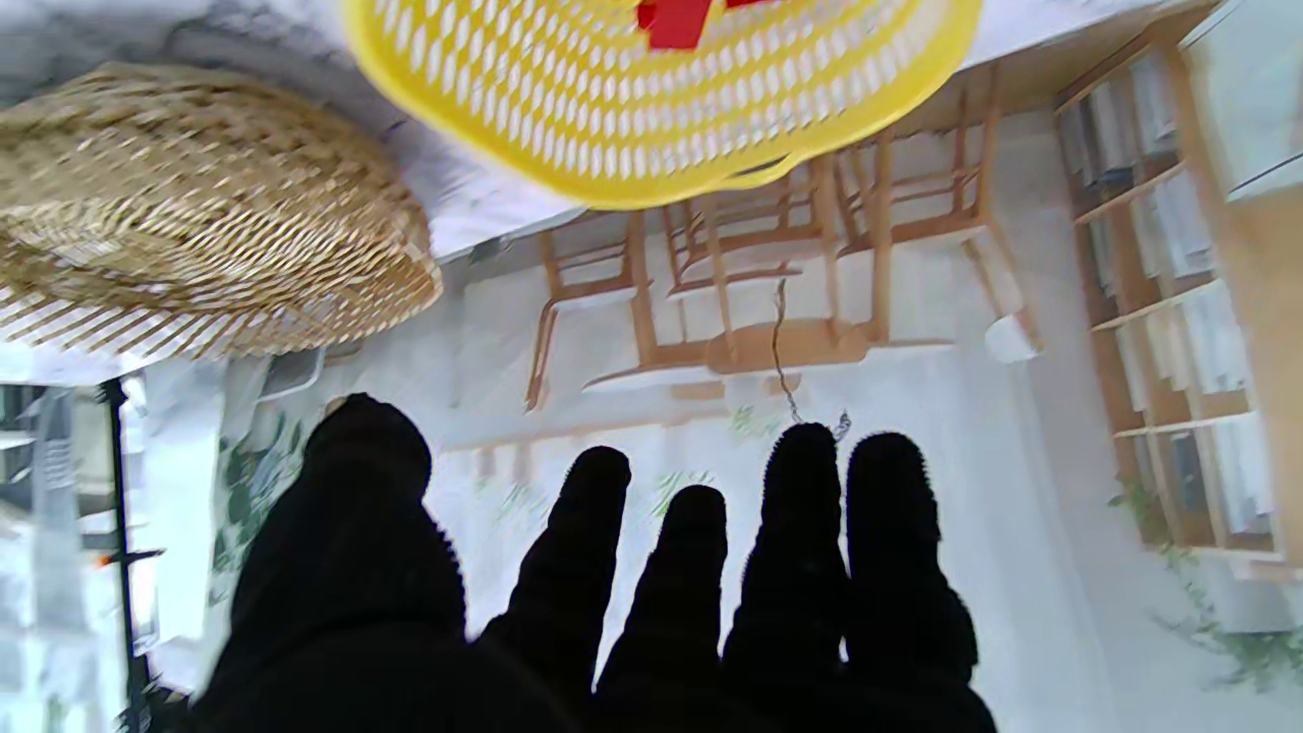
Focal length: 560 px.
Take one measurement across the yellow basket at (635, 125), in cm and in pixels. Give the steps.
Actual size ≈ 18.0 cm
Opposite edges: (398, 104), (917, 104)
Size in the image = 917 − 398 = 519 px
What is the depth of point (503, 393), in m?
0.753
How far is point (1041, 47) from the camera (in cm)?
53.8
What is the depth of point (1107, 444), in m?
0.557
